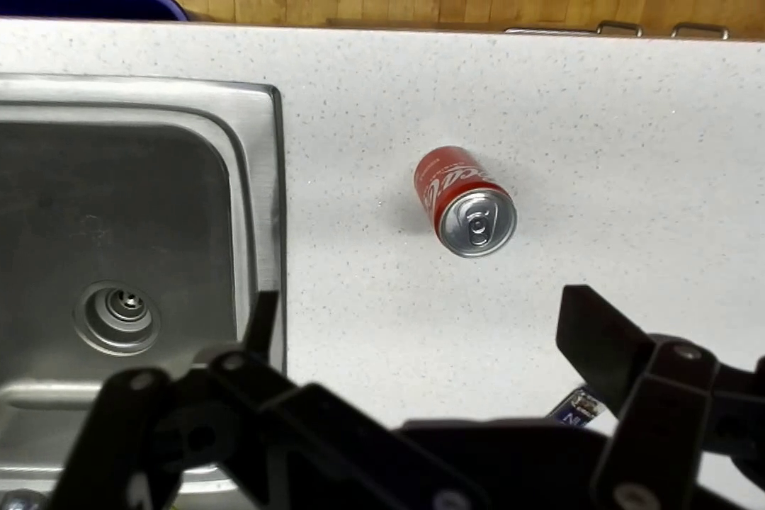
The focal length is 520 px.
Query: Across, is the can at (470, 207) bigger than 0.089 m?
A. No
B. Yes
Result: A
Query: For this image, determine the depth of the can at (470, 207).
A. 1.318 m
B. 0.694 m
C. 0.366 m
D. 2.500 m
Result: C
